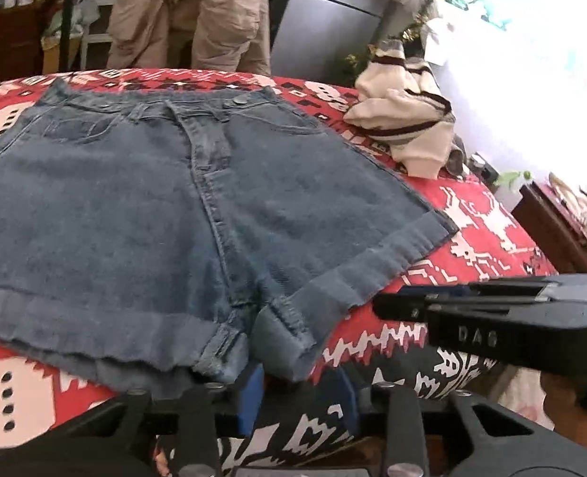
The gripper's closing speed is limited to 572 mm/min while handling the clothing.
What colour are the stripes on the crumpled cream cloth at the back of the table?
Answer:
Dark brown or black
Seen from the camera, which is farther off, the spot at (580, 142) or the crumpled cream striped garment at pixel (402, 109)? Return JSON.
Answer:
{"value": "spot at (580, 142)"}
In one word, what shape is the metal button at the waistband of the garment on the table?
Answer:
Round
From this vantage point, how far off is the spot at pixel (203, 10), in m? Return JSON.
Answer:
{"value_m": 0.894}
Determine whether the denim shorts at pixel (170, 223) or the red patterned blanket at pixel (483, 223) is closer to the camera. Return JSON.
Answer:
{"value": "denim shorts"}
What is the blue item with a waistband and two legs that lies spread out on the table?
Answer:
A pair of denim shorts
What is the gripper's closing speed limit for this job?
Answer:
The closing speed limit is 572 mm/min.
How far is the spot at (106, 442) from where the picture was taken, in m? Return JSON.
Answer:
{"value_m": 0.060}
